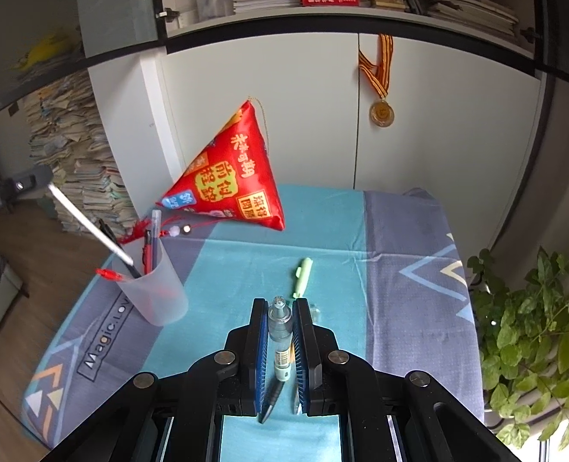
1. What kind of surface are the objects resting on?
A table with a blue and grey patterned cloth
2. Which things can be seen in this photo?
Red pyramid-shaped item, pen cup with pens, small clear bottle, light green pen, medal, leafy plant, stacks of papers, black gripper
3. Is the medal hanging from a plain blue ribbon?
No, its ribbon is striped red and yellow.
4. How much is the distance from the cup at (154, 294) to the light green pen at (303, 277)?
18.9 cm.
